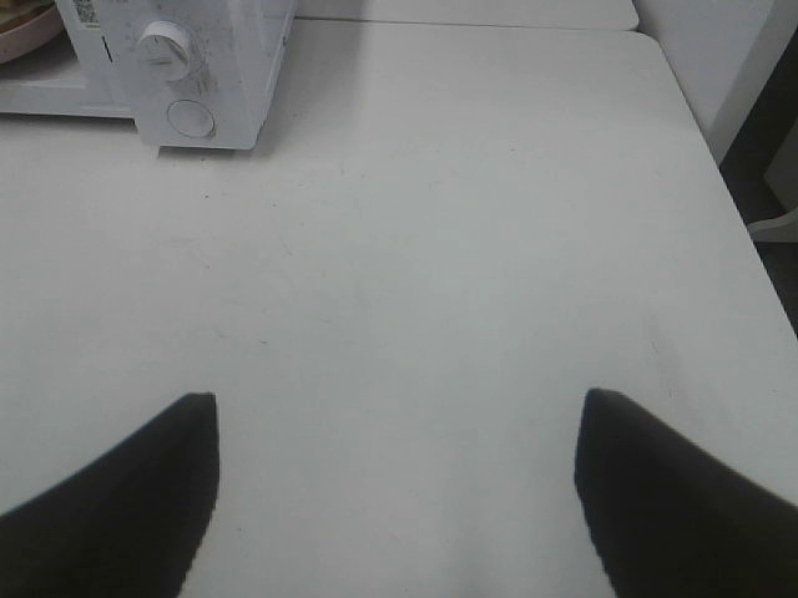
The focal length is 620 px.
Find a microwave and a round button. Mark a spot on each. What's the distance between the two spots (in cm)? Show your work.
Microwave: pixel (190, 69), depth ≈ 44.4 cm
Round button: pixel (190, 117), depth ≈ 49.5 cm
Difference across the image ≈ 2.7 cm
Depth difference = 49.5 − 44.4 = 5.1 cm
Straight-line distance = √(difference across the image² + depth difference²) = √(2.7² + 5.1²) = 5.8 cm
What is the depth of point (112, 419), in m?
0.38
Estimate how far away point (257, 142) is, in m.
0.55
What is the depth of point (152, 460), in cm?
9.0
